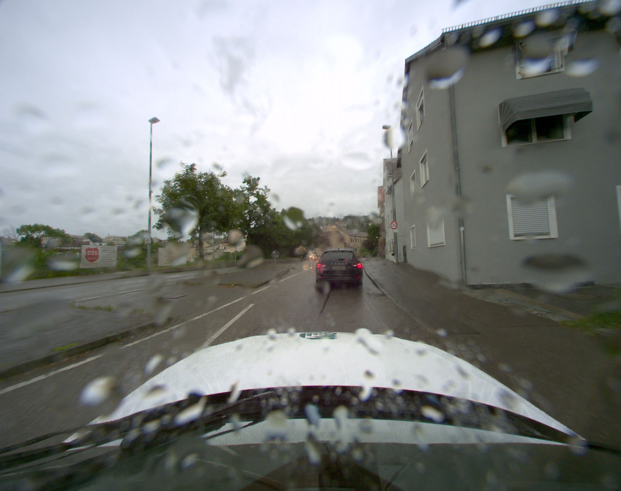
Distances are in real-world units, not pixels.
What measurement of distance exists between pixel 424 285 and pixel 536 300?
2.88 m

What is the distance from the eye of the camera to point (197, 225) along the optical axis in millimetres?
17607

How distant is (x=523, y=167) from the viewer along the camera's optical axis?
6.81 metres

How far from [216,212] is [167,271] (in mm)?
5407

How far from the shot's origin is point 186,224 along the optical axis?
1754cm

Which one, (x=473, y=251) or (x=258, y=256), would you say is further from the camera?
(x=258, y=256)

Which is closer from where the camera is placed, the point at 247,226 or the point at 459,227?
the point at 459,227

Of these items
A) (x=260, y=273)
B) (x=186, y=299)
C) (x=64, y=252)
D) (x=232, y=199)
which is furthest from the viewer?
(x=232, y=199)

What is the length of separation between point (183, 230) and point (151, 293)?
12400mm

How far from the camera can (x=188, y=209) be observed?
1747cm

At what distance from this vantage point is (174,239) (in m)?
19.1

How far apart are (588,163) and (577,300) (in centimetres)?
428

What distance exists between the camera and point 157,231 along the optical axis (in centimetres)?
1503

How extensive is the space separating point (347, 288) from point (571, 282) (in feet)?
19.8

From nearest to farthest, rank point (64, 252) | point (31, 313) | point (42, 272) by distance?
point (31, 313) → point (42, 272) → point (64, 252)

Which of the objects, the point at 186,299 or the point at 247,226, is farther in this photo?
the point at 247,226

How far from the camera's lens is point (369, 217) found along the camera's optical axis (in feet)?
55.8

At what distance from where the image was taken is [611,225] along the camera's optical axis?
630 cm

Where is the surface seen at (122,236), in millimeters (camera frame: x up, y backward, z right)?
(2145, -67805, -56165)

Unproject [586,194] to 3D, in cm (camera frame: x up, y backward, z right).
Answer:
(136, -644, 753)

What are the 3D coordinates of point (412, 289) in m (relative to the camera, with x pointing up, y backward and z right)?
(-1.45, -7.48, 3.16)

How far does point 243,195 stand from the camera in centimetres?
2697

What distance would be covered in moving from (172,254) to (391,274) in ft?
72.4
